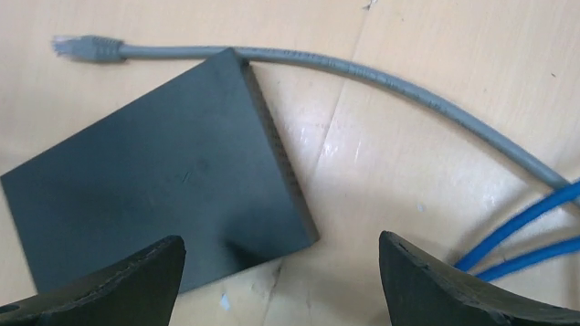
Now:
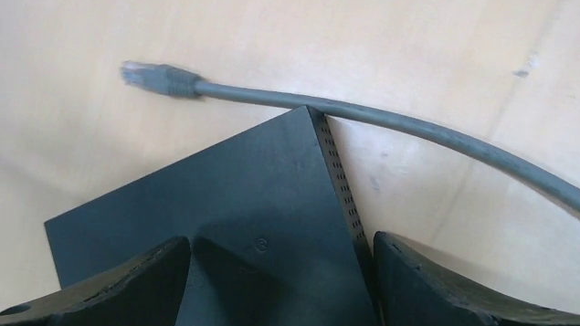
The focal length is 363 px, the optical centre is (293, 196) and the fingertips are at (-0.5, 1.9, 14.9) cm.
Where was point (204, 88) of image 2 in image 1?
[128, 51]
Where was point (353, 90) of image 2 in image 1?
[251, 37]
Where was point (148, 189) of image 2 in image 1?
[94, 135]
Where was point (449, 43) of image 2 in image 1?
out of view
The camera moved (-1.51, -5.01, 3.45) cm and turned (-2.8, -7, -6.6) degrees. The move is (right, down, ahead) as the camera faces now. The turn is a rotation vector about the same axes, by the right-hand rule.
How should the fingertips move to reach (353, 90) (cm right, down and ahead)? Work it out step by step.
In image 1: (251, 37)
Lens distortion: small
Without the rotation = (251, 37) rotated by (2.8, 7, 6.6) degrees = (315, 15)
Disparity in y = 15 − 90 = -75 px
Pixels from centre = 15 − 196 = -181 px
Depth = (focal length × move down − pixels from centre × move ahead) ÷ disparity = (363 × (-5.01) − (-181) × 3.45) ÷ (-75) = (-1818.63 − (-624.45)) ÷ (-75) = -1194.18 ÷ (-75) = 15.9 cm
Right of the camera = (x − centre x) × depth ÷ focal length = (353 − 293) × 15.9 ÷ 363 = 2.6 cm
Down from the camera = (y − centre y) × depth ÷ focal length = (90 − 196) × 15.9 ÷ 363 = -4.6 cm
From the fingertips = (right, down, depth) − fingertips = (2.6, -4.6, 15.9) − (-0.5, 1.9, 14.9) = (3.1, -6.5, 1.0) cm
Is that point where the fingertips would close? no
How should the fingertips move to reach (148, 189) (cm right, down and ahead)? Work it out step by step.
In image 1: (94, 135)
Lens distortion: small
Without the rotation = (94, 135) rotated by (2.8, 7, 6.6) degrees = (155, 101)
Disparity in y = 101 − 189 = -88 px
Pixels from centre = 101 − 196 = -95 px
Depth = (focal length × move down − pixels from centre × move ahead) ÷ disparity = (363 × (-5.01) − (-95) × 3.45) ÷ (-88) = (-1818.63 − (-327.75)) ÷ (-88) = -1490.88 ÷ (-88) = 16.9 cm
Right of the camera = (x − centre x) × depth ÷ focal length = (148 − 293) × 16.9 ÷ 363 = -6.8 cm
Down from the camera = (y − centre y) × depth ÷ focal length = (189 − 196) × 16.9 ÷ 363 = -0.3 cm
From the fingertips = (right, down, depth) − fingertips = (-6.8, -0.3, 16.9) − (-0.5, 1.9, 14.9) = (-6.3, -2.2, 2.0) cm
Is that point where the fingertips would close? no
